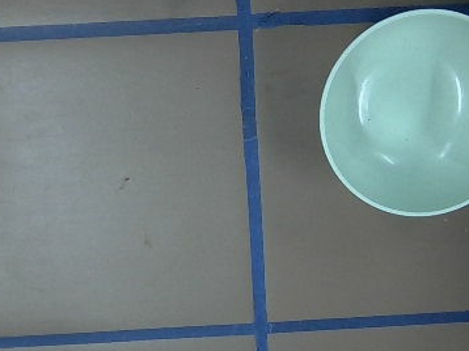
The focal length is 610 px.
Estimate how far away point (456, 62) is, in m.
0.423
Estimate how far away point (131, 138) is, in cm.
44.4
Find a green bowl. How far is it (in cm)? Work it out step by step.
Pixel: (426, 101)
Edges: (424, 11), (424, 215)
Size in pixels = 215 - 11 = 204 px
True size ≈ 13.3 cm
Depth = focal length * true size / size in pixels = 610 * 13.3 / 204 = 39.8 cm
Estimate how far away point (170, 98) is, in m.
0.438
